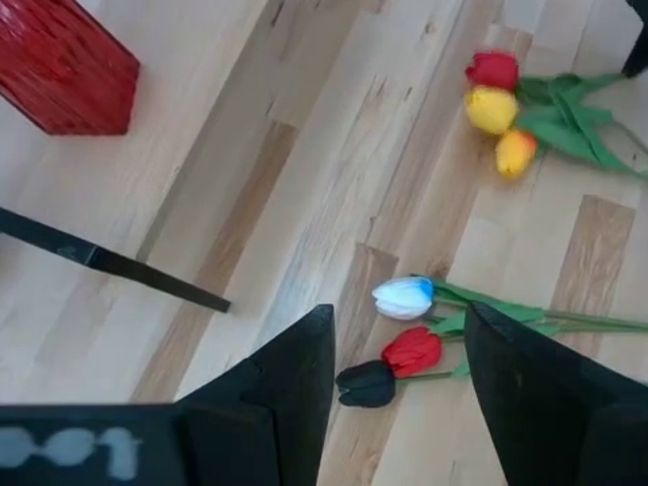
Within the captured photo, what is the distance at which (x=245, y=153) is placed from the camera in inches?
16.71

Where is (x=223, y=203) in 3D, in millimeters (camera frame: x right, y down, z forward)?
(-91, -37, 413)

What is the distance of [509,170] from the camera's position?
0.36 meters

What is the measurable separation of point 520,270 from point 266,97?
0.948 ft

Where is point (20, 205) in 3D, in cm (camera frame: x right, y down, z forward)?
(-17.3, -2.1, 26.6)

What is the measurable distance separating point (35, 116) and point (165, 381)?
222 mm

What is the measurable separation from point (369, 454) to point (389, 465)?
0.69 inches

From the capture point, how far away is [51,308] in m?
0.41

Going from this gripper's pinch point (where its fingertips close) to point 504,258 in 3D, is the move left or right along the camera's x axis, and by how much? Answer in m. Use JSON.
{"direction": "right", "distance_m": 0.135}

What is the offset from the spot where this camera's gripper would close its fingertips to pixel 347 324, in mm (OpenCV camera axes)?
(0, 49, 260)

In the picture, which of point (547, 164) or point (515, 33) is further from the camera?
point (515, 33)

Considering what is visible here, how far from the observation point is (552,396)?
0.06m

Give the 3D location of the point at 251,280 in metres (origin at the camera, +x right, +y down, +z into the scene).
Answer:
(-0.062, 0.033, 0.390)

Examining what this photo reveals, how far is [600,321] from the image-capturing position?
1.104ft

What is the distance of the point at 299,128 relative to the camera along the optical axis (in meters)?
0.42

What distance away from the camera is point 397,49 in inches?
17.03

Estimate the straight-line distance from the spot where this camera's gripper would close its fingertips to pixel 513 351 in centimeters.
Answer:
3.5

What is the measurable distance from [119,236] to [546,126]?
0.34m

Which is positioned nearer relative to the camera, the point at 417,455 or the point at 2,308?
the point at 417,455

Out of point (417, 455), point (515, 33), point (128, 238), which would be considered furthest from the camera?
point (515, 33)

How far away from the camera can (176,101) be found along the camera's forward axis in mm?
272

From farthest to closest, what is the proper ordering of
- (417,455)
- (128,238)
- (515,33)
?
(515,33), (417,455), (128,238)

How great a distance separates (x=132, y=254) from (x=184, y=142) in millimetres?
70

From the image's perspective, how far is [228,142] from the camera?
43.0cm

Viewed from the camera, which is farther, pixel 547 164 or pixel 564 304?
pixel 547 164

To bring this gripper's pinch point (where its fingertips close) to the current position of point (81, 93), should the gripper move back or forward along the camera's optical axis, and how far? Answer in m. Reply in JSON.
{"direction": "forward", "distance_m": 0.136}

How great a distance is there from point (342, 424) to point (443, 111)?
0.29 meters
